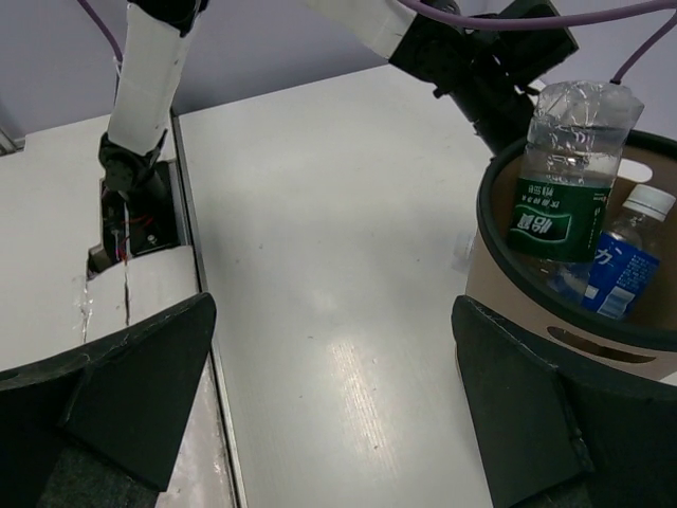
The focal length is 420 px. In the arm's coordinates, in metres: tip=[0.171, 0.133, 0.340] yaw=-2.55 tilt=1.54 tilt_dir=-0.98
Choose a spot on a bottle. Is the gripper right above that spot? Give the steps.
Bottle: at (584, 121)
Spot straight below the gripper: (358, 476)
Gap right in the image: about 0.164 m
Gap up in the image: about 0.167 m
Image right, in the arm's axes = (cos(yaw), sin(yaw)) = (cos(-2.55), sin(-2.55)) = (-0.830, -0.558)
Image up, in the arm's axes = (-sin(yaw), cos(yaw)) = (0.558, -0.830)
Move = gap right * image right + gap up * image up = 0.164 * (-0.830, -0.558) + 0.167 * (0.558, -0.830) = (-0.043, -0.230) m
New position = tip + move = (0.171, 0.133) + (-0.043, -0.230) = (0.128, -0.097) m
Length of the move = sqrt((-0.043)^2 + (-0.230)^2) = 0.234 m
Lined up (within 0.02 m)? 0.234 >= 0.02, so no
